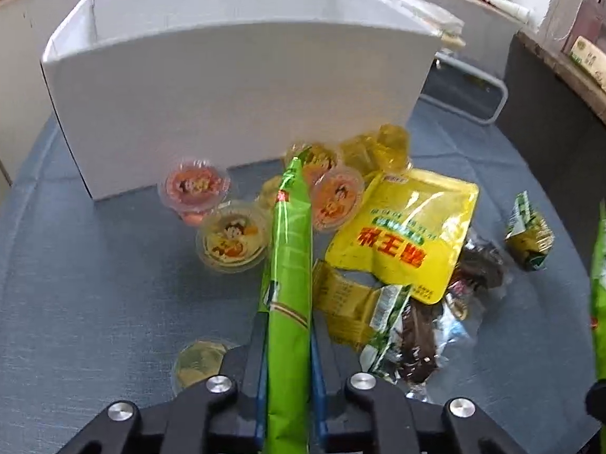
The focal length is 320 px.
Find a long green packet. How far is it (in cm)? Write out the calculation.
Pixel: (288, 280)
Endpoints: (267, 337), (309, 337)
Size in the image = 309 - 267 = 42 px
Real size ≈ 1.3 cm
Distance from the camera = focal length × real size / size in the image = 320 × 1.3 / 42 = 9.9 cm
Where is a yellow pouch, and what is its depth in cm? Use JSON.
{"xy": [407, 232], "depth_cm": 20.1}
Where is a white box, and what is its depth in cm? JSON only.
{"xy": [229, 69], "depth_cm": 17.6}
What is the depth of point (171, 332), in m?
0.17
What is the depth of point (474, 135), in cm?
33.4
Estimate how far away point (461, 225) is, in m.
0.20
